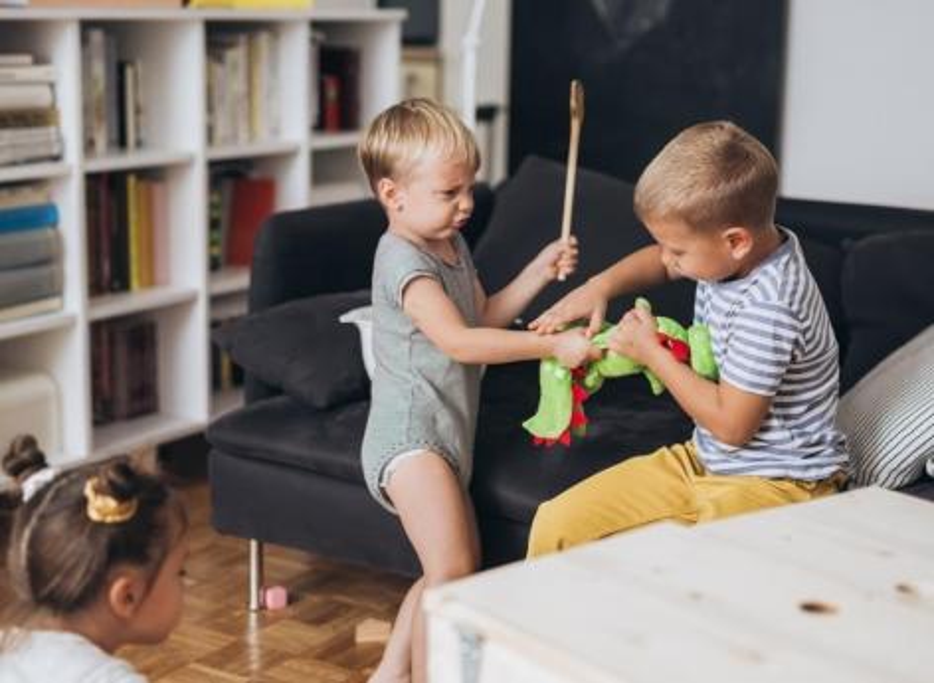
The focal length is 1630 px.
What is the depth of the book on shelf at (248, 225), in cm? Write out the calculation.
Edges: (255, 177), (247, 266)
Physical size ≈ 21.8 cm
Apparent size = √((255 − 247)² + (266 − 177)²) = 89 px
Depth = focal length × physical size ÷ apparent size = 1630 × 21.8 ÷ 89 = 399.3 cm
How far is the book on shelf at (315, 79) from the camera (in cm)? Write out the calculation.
Edges: (317, 30), (313, 129)
Physical size ≈ 24.9 cm
Apparent size = √((317 − 313)² + (129 − 30)²) = 99 px
Depth = focal length × physical size ÷ apparent size = 1630 × 24.9 ÷ 99 = 410.0 cm
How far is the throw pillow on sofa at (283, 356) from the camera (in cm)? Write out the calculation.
Edges: (214, 339), (359, 339)
Physical size ≈ 26.2 cm
Apparent size = 359 − 214 = 145 px
Depth = focal length × physical size ÷ apparent size = 1630 × 26.2 ÷ 145 = 294.5 cm
